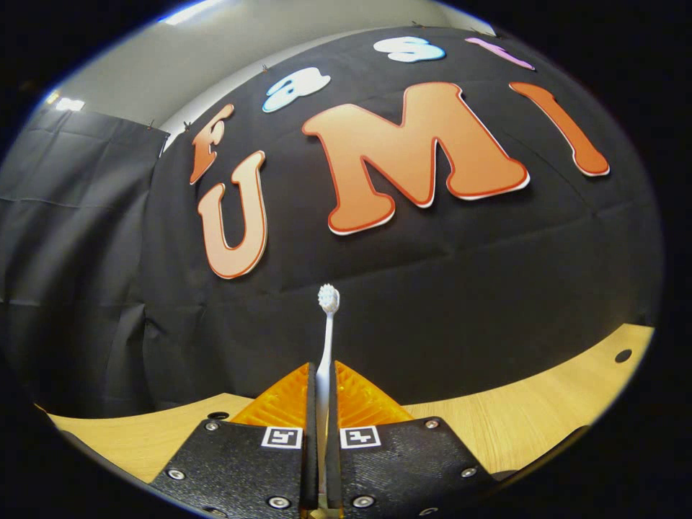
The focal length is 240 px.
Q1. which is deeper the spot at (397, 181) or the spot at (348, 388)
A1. the spot at (397, 181)

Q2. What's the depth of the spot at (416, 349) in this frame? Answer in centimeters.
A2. approx. 33.4 cm

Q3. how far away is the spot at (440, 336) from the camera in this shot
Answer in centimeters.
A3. approx. 32.1 cm

